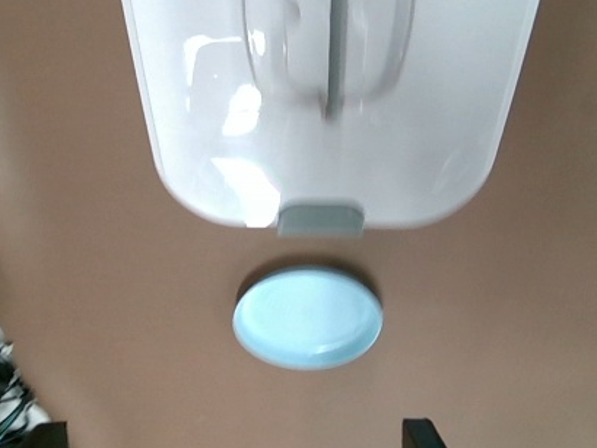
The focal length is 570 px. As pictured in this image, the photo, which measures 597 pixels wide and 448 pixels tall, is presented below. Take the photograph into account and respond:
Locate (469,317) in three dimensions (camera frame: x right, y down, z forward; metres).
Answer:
(0.219, 0.121, 0.738)

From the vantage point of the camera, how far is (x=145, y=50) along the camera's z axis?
0.343 metres

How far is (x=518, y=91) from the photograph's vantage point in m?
0.527

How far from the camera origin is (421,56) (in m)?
0.345

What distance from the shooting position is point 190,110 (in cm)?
36.9

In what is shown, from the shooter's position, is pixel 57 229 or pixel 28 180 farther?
pixel 57 229

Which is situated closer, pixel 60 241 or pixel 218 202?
pixel 218 202

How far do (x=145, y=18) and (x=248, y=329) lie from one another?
0.488 m

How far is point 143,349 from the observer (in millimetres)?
790

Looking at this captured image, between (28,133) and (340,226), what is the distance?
342mm

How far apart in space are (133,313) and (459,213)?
0.429 m

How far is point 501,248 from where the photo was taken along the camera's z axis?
65.7 cm

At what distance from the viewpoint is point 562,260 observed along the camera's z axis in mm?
669

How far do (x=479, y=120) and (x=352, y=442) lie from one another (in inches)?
28.48

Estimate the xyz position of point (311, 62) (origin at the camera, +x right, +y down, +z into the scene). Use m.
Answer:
(0.008, -0.099, 0.347)

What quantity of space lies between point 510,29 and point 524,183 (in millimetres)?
290

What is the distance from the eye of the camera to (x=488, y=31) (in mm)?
337

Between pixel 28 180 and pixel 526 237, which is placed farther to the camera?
pixel 526 237

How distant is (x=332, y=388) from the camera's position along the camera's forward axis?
849 mm

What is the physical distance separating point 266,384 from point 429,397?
24.8 cm

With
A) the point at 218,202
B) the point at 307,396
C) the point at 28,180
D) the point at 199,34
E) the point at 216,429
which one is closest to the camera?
the point at 199,34

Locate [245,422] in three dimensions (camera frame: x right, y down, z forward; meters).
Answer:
(-0.086, 0.323, 0.914)

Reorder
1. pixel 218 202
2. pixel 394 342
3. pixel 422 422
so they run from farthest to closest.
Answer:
pixel 394 342
pixel 218 202
pixel 422 422
